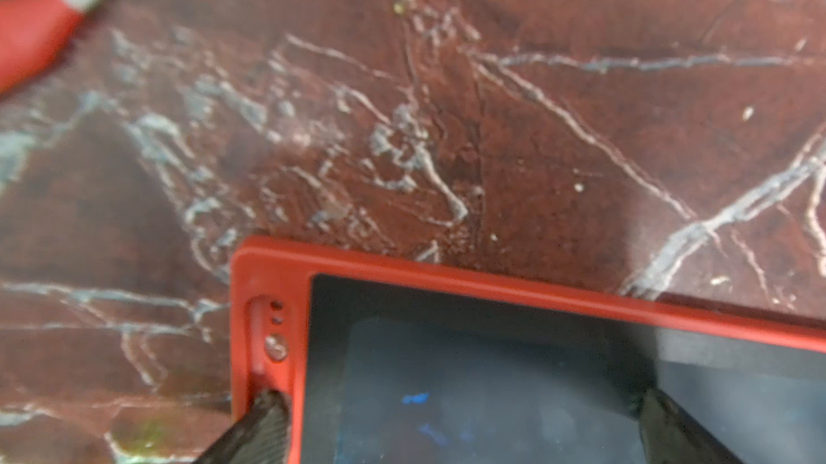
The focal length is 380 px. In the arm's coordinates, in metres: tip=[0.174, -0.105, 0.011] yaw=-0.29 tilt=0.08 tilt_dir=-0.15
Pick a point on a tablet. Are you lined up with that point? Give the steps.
Tablet: at (477, 354)
Spot straight below the gripper: (461, 406)
Offset right in the picture ≈ 0.003 m
Offset up in the picture ≈ 0.020 m
Picture right, in the arm's axes = (cos(yaw), sin(yaw)) = (cos(-0.29), sin(-0.29)) = (0.958, -0.286)
Picture up, in the arm's axes = (-sin(yaw), cos(yaw)) = (0.286, 0.958)
Move = offset right × picture right + offset up × picture up = 0.003 × (0.958, -0.286) + 0.020 × (0.286, 0.958) = (0.009, 0.018) m
New position = tip + move = (0.174, -0.105) + (0.009, 0.018) = (0.183, -0.087) m
Distance to move = √(0.009² + 0.018²) = 0.02012 m
Lined up (within 0.02 m)? 0.02012 ≥ 0.02, so no
